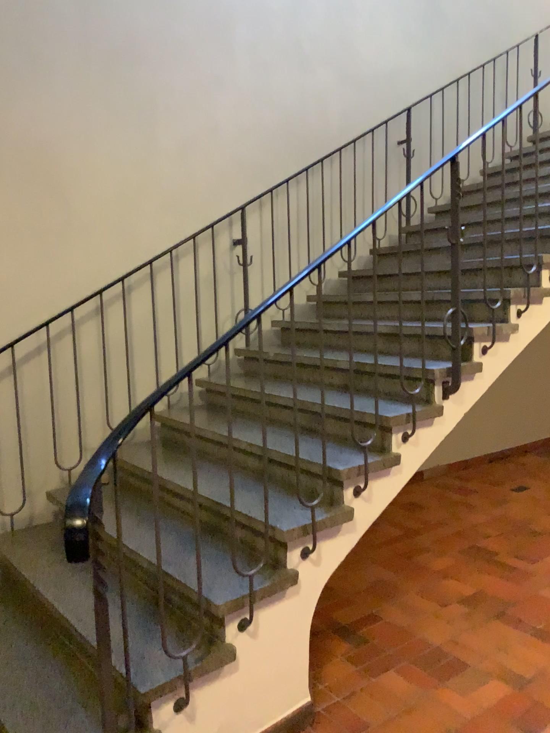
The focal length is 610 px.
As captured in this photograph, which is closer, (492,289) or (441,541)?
(492,289)

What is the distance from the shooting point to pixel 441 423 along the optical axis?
275cm

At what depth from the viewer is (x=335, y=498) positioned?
2.42 m

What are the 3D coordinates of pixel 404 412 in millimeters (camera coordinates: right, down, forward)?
(552, 229, 2598)

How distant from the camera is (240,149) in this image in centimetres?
408

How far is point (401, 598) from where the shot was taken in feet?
10.7

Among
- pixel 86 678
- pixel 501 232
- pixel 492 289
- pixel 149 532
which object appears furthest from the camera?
pixel 501 232

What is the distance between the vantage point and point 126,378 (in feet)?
12.2

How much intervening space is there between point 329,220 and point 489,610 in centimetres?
281

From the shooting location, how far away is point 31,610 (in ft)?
8.34

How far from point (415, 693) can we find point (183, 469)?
140cm

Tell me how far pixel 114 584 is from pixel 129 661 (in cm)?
45

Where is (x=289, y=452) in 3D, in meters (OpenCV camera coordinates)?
(0.07, 0.43, 2.83)

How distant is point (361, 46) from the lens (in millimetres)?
4676

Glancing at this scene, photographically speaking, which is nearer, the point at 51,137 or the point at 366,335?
the point at 366,335

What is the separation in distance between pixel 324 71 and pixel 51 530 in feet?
11.8

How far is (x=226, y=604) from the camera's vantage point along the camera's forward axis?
2.05 m

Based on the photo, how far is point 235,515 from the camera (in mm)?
2402

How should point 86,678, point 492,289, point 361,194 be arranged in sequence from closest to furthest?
point 86,678
point 492,289
point 361,194

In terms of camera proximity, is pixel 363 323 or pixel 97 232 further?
pixel 97 232

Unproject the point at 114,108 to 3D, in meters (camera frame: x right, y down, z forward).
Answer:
(-0.92, -1.44, 3.54)

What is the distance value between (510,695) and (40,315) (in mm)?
2897

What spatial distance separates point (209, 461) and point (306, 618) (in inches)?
36.3
